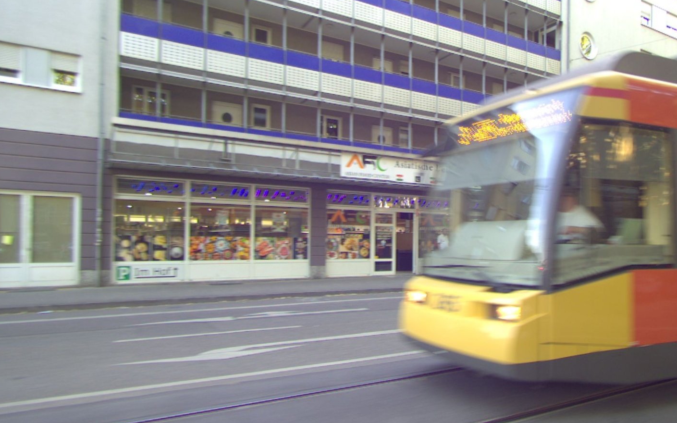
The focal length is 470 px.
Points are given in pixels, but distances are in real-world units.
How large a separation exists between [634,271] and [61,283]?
529 inches

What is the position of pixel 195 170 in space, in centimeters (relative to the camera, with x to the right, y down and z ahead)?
(-426, -115, 1456)

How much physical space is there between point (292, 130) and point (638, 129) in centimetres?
1473

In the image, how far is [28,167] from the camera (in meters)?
12.7

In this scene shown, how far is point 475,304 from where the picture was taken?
441 cm

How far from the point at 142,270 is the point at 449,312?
1134cm

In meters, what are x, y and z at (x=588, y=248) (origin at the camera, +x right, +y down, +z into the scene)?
(2.34, 0.33, 4.28)

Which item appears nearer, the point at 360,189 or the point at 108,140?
the point at 108,140

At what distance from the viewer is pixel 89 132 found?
13297 mm

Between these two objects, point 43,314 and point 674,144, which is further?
point 43,314

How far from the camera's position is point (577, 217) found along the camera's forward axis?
4.87 meters

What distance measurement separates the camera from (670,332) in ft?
13.6

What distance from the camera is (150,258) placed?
13.9m

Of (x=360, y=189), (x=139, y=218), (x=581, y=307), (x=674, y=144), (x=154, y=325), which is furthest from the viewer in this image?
(x=139, y=218)

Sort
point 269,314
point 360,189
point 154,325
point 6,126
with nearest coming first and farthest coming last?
point 154,325
point 269,314
point 6,126
point 360,189

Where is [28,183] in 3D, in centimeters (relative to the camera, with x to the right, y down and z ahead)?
(-788, -66, 1265)

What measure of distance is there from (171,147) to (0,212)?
4.44 meters

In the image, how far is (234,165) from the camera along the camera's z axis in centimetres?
1376

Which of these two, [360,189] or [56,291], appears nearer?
[56,291]

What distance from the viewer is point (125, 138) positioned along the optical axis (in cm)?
1369

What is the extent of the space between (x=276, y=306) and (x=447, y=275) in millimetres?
7053

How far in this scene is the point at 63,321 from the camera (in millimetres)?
9639

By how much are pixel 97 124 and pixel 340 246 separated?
26.8ft
